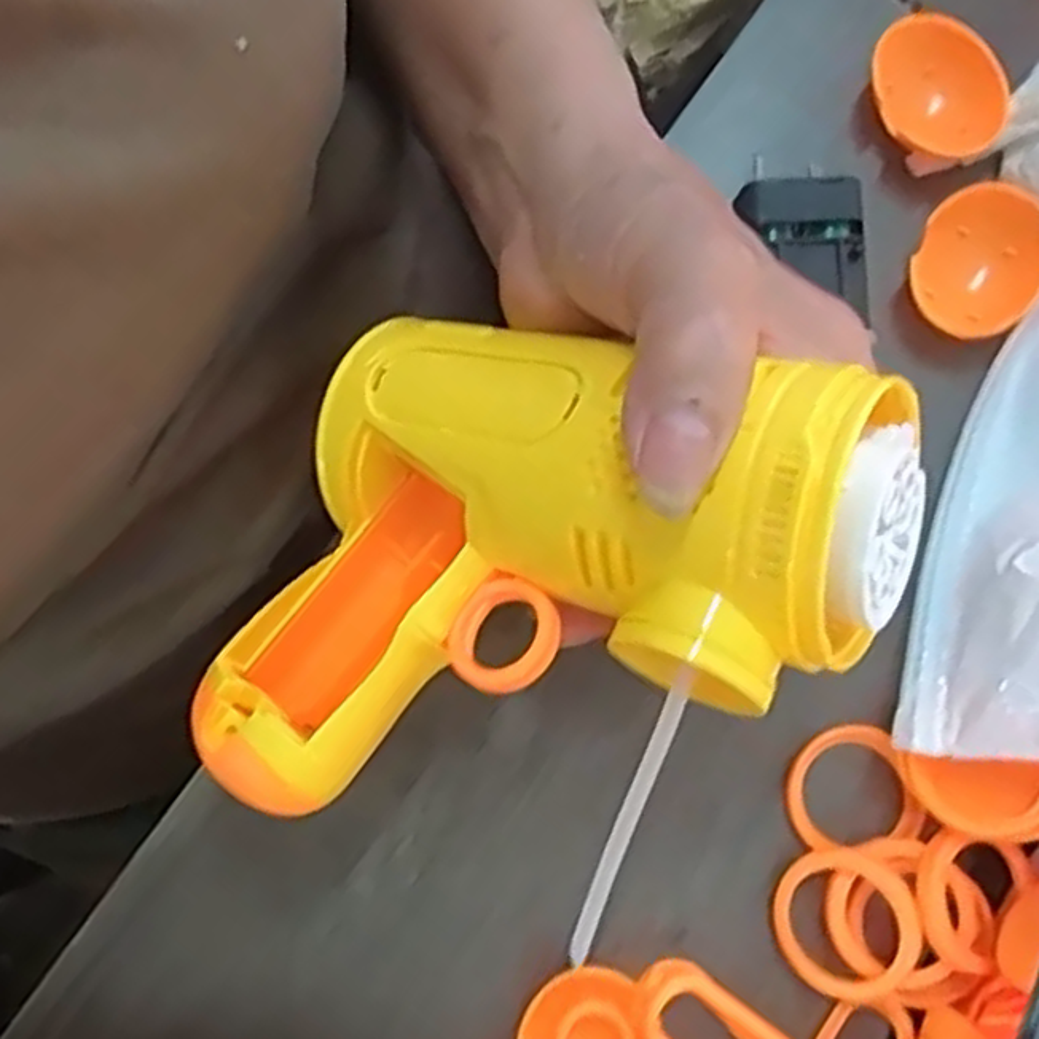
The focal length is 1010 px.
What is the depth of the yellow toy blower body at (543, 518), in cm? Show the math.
Opposite edges: (857, 368), (574, 963)
Physical span ≈ 13.9 cm
Apparent span = √((857 − 574)² + (963 − 368)²) = 659 px
Distance from the camera = focal length × physical span ÷ apparent span = 1010 × 13.9 ÷ 659 = 21.3 cm
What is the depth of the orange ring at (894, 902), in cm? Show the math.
Opposite edges: (845, 847), (846, 1003)
Physical span ≈ 3.9 cm
Apparent span = √((846 − 845)² + (1003 − 847)²) = 156 px
Distance from the camera = focal length × physical span ÷ apparent span = 1010 × 3.9 ÷ 156 = 25.2 cm
